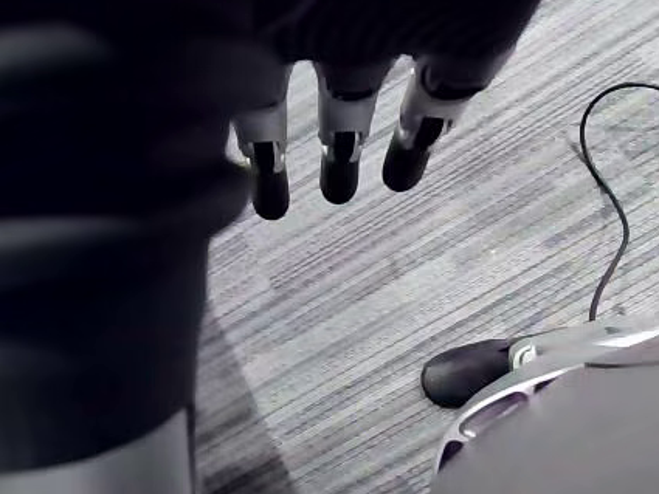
Q1. how far is the surface at <574, 123> from the surface at <261, 414> in real life
Tell me briefly.
A1. Roughly 0.556 meters.

Q2. Measure the surface at <622, 491> to the surface at <360, 377>, straight line. Tell me briefly.
A2. The distance is about 0.495 meters.

Q3. Depth to the surface at <560, 140>, please. Tell me briefly.
A3. About 0.657 meters from the camera.

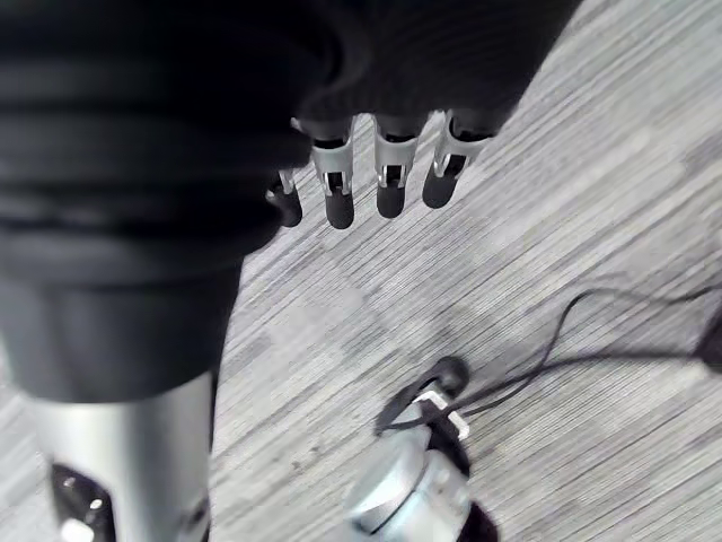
Q4. how far is the surface at <412, 454> from the surface at <58, 403> in real life
Tell me briefly.
A4. Roughly 0.279 meters.

Q5. Measure the surface at <367, 42> to the surface at <231, 515>, straight line. Tell me briefly.
A5. The distance is about 0.719 meters.

Q6. Depth to the surface at <155, 220>, please. Tell me briefly.
A6. About 0.049 meters from the camera.

